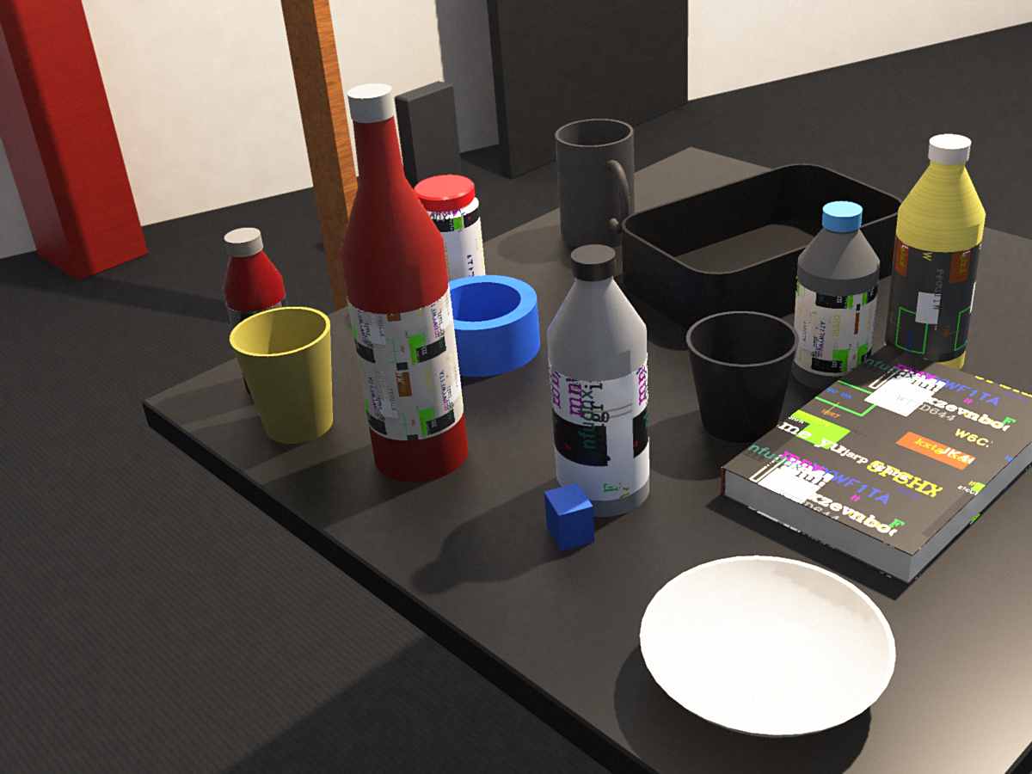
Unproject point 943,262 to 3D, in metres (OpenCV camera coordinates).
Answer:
(0.340, -0.099, 0.944)

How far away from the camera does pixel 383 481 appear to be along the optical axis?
935 millimetres

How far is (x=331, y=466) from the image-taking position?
95.7 cm

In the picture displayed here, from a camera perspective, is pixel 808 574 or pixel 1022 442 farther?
pixel 1022 442

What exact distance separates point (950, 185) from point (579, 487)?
0.379 metres

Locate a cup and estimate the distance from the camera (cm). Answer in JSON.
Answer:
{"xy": [288, 376], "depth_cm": 94.4}

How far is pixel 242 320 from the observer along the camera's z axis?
1.013 m

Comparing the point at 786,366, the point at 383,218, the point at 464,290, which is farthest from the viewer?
the point at 464,290

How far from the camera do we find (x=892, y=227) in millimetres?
1131

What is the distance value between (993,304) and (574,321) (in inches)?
19.52

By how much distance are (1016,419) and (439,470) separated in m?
0.440

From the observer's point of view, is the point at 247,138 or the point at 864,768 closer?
the point at 864,768

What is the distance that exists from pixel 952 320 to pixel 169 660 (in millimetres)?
1278

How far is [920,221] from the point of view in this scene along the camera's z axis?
3.075 ft

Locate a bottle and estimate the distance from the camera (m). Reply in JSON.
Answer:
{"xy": [936, 258], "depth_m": 0.943}

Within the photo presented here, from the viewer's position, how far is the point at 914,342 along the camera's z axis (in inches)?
38.93

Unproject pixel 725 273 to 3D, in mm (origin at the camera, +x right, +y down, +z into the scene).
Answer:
(185, -101, 1052)

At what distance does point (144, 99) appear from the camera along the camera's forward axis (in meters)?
3.046

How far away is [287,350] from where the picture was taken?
1011mm
